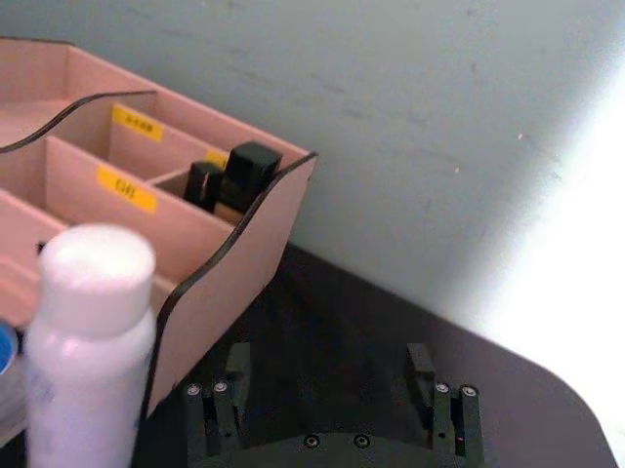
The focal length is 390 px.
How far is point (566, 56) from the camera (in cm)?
32.4
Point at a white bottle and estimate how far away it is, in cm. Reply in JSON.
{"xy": [90, 335], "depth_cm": 12.8}
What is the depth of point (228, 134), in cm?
34.6
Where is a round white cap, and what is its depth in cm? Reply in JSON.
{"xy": [96, 265], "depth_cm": 12.4}
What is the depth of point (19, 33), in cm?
49.4
